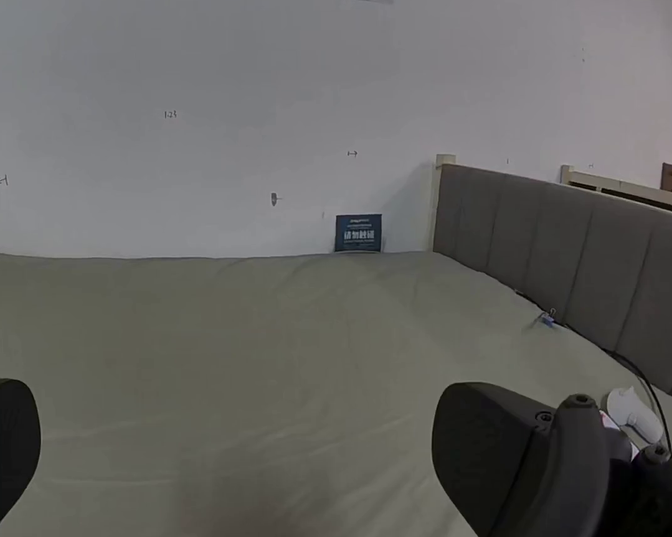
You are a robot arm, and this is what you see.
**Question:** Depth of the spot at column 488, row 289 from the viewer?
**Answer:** Roughly 87.8cm.

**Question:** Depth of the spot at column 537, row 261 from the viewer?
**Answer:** Roughly 79.8cm.

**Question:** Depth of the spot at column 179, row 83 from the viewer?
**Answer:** Roughly 90.6cm.

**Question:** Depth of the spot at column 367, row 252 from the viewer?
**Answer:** Roughly 128.1cm.

